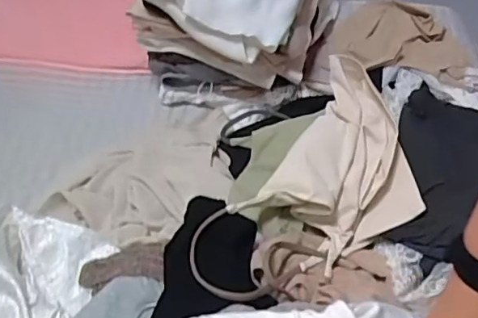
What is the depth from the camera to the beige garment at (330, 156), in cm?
72.6
